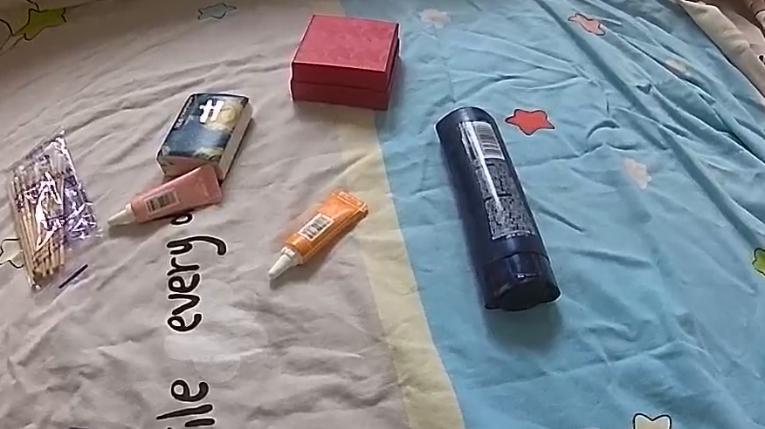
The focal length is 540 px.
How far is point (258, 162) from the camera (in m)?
0.348
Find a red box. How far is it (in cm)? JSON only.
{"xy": [341, 51], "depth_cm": 35.5}
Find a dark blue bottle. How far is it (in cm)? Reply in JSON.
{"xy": [512, 267], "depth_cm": 27.0}
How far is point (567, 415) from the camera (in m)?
0.254
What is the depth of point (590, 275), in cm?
29.1
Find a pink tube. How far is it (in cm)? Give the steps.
Position in the image: (196, 188)
Edges: (124, 206), (218, 181)
Size in pixels = √((218 − 124)² + (206 − 181)²) = 97 px
True size ≈ 6.2 cm
Depth = focal length × true size / size in pixels = 540 × 6.2 / 97 = 34.5 cm
